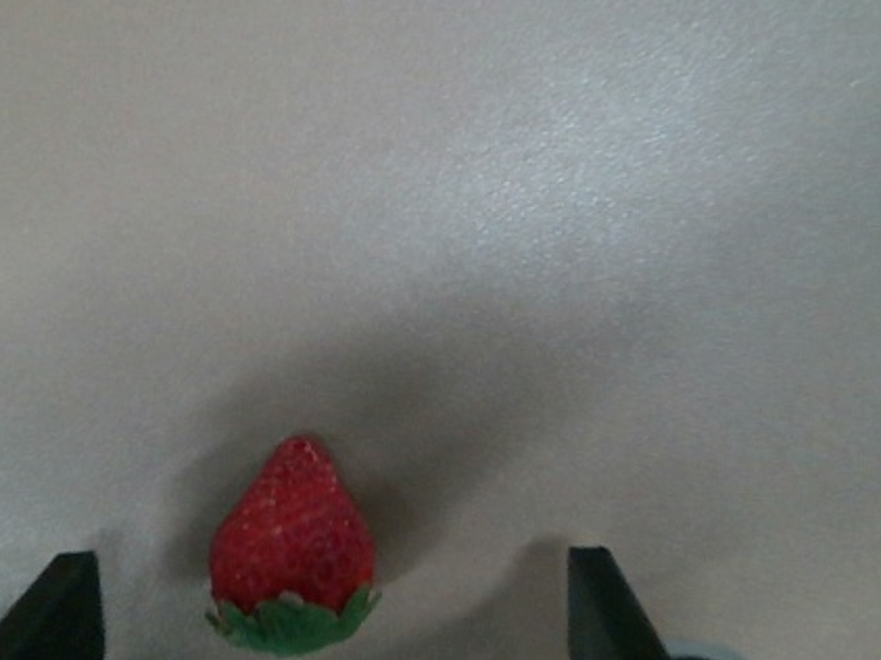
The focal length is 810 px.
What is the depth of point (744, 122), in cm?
15.9
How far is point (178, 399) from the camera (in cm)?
16.3
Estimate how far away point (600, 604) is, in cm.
12.7
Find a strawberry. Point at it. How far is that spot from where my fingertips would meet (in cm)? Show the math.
Where the fingertips would meet: at (336, 564), depth: about 16.4 cm
Strawberry: at (293, 550), depth: about 14.1 cm
Forward = object depth - fingertip depth = 14.1 - 16.4 = -2.3 cm
Right of the fingertips: about -0.6 cm
Down from the fingertips: about -1.1 cm
Straight-line distance = sqrt(forward^2 + right^2 + down^2) = sqrt((-2.3)^2 + (-0.6)^2 + (-1.1)^2) = 2.6 cm
